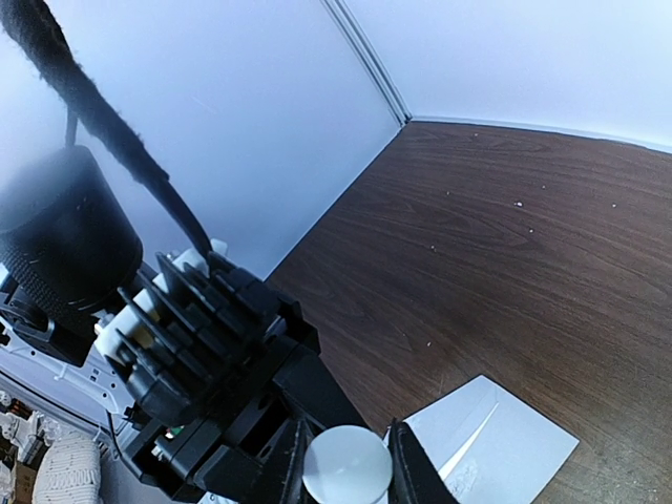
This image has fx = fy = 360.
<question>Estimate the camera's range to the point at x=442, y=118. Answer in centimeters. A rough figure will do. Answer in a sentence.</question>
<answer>The point at x=442, y=118 has a depth from the camera of 72 cm.</answer>
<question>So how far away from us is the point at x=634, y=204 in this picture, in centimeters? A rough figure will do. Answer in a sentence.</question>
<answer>The distance between the lens and the point at x=634, y=204 is 35 cm.</answer>
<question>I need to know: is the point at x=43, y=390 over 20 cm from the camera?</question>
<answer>Yes</answer>
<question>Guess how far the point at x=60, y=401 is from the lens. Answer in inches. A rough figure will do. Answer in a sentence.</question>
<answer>In this image, the depth of the point at x=60, y=401 is roughly 21 in.</answer>
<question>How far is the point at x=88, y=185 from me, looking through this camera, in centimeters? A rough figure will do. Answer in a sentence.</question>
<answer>The point at x=88, y=185 appears at a camera distance of 11 cm.</answer>
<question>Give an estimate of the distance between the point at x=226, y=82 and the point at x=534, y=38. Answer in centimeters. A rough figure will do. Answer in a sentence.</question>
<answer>The point at x=534, y=38 lies at a distance from the point at x=226, y=82 of about 53 cm.</answer>
